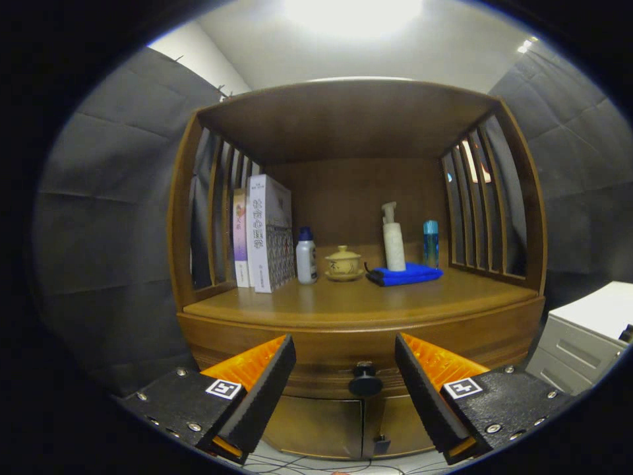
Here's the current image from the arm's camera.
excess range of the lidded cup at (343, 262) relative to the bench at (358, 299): 133 millimeters.
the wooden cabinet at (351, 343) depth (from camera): 213 millimeters.
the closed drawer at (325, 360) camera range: 216 millimeters.
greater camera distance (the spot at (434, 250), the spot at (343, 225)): The spot at (343, 225).
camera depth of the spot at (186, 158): 288 millimeters.
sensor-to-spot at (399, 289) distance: 344 millimeters.
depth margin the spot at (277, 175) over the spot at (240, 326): 369 millimeters.
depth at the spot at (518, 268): 709 millimeters.
